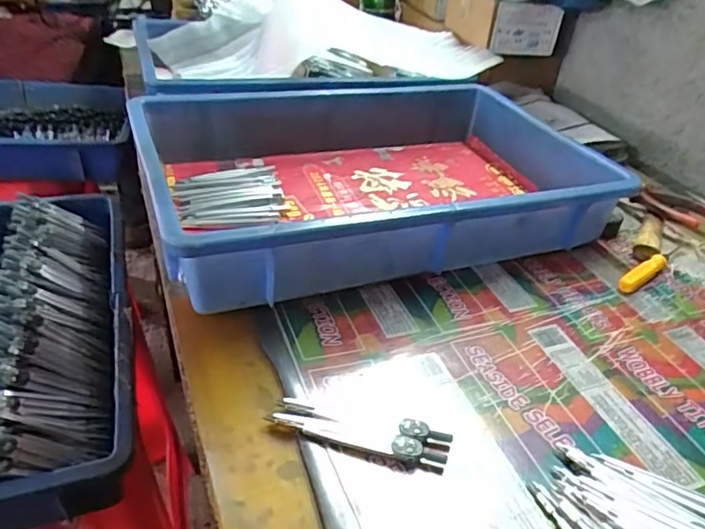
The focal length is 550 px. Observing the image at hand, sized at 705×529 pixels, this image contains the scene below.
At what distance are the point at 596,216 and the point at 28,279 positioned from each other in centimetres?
56.0

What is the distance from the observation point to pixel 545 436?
0.36 m

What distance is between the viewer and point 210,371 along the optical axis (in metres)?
0.39

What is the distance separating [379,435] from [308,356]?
0.09 meters

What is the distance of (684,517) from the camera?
303mm

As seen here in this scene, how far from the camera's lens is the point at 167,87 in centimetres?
61.7

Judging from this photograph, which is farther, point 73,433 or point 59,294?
point 59,294

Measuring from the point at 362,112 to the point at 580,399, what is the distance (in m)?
0.42

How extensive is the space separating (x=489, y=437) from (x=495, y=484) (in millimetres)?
35

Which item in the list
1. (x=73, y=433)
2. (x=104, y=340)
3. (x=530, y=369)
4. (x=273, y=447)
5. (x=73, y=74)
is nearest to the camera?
(x=273, y=447)

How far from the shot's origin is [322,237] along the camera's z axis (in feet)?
1.31

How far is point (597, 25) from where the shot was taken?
0.74 m

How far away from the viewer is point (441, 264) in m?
0.48

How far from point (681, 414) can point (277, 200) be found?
0.39 metres

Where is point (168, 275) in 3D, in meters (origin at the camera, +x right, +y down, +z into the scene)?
(-0.141, 0.008, 0.434)

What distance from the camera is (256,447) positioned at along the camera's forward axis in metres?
0.34

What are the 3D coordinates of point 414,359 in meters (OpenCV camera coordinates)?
(0.046, 0.069, 0.403)

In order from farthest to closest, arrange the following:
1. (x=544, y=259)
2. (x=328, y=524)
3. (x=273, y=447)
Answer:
(x=544, y=259)
(x=273, y=447)
(x=328, y=524)

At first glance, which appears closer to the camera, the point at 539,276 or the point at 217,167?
the point at 539,276

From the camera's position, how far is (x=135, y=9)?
1225 mm

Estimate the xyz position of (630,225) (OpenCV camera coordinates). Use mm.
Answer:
(302, -42, 588)

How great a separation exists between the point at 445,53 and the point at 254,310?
23.40 inches

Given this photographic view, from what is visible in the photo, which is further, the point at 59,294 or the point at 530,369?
the point at 59,294
